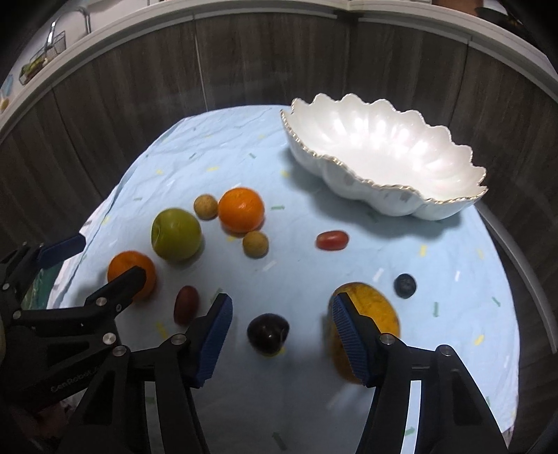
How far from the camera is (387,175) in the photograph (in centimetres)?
25.9

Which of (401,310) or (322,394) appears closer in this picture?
(322,394)

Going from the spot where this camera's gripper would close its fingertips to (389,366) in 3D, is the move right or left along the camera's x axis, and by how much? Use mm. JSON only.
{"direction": "right", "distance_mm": 37}

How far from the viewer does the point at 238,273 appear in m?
0.179

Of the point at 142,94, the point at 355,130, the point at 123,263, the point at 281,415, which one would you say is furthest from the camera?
the point at 142,94

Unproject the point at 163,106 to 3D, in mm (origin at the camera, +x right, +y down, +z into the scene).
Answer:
(-302, -338, 404)

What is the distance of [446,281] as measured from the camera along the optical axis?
0.532 feet

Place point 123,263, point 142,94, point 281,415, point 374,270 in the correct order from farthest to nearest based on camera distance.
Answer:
point 142,94 > point 374,270 > point 123,263 > point 281,415

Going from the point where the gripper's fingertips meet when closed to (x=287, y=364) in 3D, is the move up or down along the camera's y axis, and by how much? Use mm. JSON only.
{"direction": "down", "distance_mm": 50}

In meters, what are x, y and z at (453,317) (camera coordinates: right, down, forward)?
(0.154, 0.070, 0.139)

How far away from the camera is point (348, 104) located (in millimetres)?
309

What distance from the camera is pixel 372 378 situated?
61 millimetres

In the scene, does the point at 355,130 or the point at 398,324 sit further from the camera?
the point at 355,130

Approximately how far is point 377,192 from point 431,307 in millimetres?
112

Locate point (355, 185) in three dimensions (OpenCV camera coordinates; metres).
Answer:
(0.062, -0.046, 0.170)

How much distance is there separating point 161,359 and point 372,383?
0.078 meters

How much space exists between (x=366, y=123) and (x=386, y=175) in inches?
5.13

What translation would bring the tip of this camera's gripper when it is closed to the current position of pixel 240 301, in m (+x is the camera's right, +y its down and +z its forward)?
(-0.034, 0.012, 0.034)

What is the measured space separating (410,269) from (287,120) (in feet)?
0.699

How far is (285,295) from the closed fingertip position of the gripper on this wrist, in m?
0.038

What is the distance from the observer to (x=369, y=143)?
31.2 centimetres

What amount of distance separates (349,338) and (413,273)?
12.3cm

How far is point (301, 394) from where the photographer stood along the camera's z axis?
0.118 metres

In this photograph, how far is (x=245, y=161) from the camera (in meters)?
0.284

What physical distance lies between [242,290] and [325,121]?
0.290 metres

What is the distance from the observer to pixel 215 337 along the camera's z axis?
88 mm
